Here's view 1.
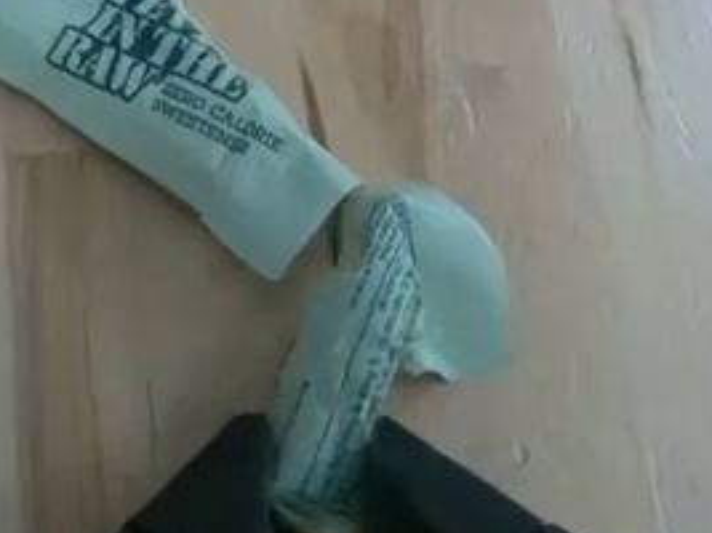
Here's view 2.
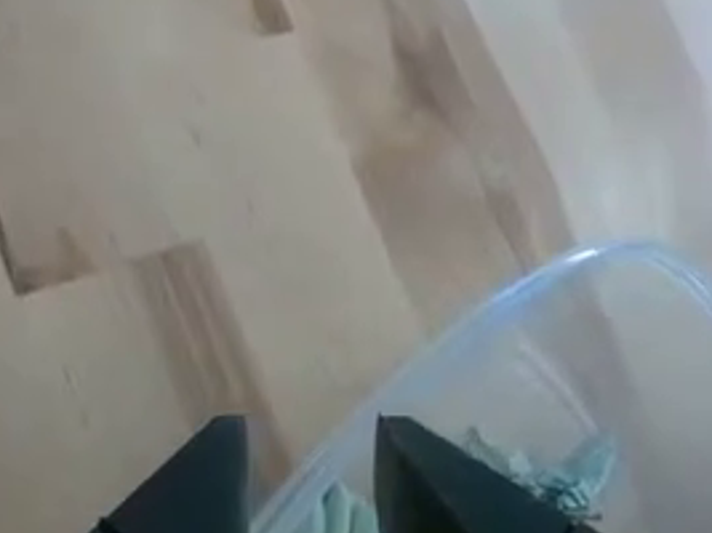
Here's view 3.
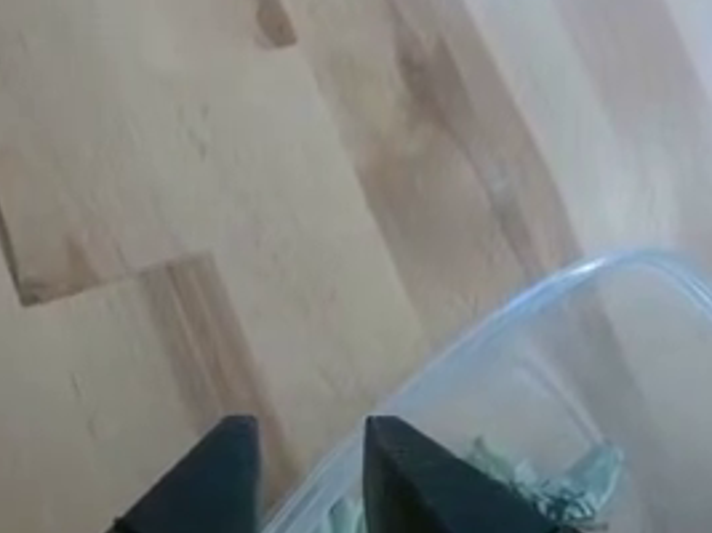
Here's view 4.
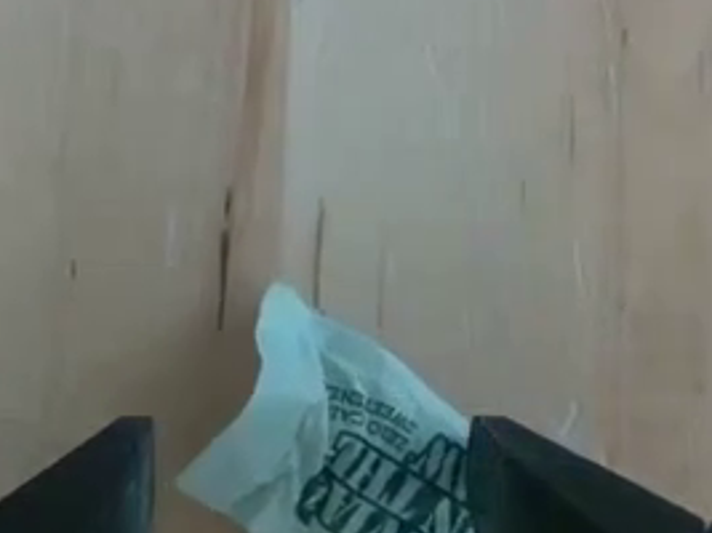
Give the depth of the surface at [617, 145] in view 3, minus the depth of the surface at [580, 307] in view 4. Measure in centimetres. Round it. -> 14
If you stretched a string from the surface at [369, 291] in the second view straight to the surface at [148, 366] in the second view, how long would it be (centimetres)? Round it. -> 6
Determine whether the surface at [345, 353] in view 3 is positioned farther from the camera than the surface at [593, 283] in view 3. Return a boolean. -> False
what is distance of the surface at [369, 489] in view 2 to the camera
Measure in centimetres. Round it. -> 19
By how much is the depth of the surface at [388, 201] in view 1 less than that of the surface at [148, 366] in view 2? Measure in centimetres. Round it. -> 7
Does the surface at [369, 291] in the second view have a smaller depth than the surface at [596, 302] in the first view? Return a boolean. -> False
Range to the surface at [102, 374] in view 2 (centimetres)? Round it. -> 17
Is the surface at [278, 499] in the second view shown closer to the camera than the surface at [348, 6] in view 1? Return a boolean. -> False
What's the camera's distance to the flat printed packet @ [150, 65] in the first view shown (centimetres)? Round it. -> 11
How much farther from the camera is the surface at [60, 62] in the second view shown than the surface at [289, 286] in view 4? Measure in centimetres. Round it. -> 8
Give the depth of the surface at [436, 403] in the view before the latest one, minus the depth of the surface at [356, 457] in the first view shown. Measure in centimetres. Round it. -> 11
